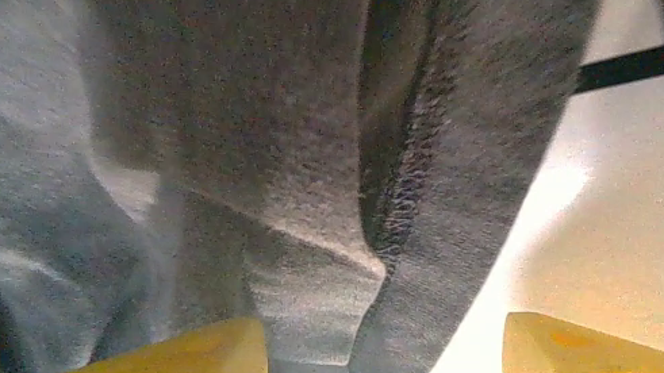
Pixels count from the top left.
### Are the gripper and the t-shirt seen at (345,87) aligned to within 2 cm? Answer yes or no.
No

